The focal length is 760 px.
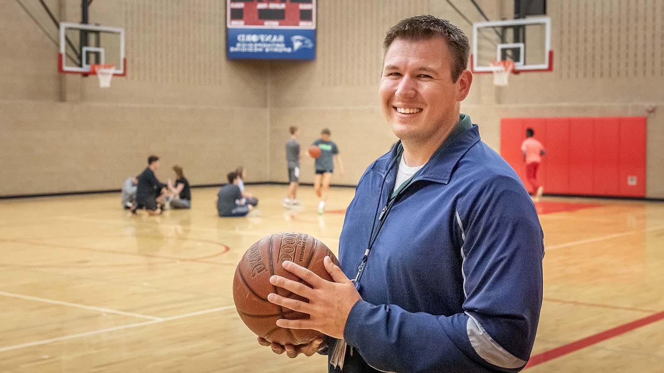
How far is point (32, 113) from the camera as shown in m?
18.8

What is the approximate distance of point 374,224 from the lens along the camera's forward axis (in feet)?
6.82

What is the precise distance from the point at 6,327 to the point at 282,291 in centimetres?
508

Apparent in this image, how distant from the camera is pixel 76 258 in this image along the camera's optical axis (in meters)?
9.97

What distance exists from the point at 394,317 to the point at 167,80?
21.0 meters

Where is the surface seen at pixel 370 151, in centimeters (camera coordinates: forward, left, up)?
(2288, -116, 106)

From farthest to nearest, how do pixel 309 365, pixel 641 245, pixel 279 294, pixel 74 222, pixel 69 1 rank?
pixel 69 1 > pixel 74 222 > pixel 641 245 > pixel 309 365 > pixel 279 294

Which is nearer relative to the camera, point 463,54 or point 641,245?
point 463,54

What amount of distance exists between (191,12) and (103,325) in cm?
1750

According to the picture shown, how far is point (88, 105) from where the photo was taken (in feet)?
65.5

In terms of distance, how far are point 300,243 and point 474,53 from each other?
1737cm

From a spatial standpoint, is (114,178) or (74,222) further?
(114,178)

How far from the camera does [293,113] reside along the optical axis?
2431cm

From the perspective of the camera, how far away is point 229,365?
5.24 m

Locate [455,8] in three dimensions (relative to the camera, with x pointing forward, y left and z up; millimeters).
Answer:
(20906, -3389, 4921)

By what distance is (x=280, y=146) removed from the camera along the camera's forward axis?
975 inches

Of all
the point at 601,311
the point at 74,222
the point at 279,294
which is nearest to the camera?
the point at 279,294

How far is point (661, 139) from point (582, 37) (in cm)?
321

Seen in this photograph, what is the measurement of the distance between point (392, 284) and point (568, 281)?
703 cm

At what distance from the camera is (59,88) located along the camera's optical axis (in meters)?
19.4

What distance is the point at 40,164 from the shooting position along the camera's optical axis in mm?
19094

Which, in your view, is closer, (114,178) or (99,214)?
(99,214)

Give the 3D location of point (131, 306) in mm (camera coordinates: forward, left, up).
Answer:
(7086, 1873, -1122)
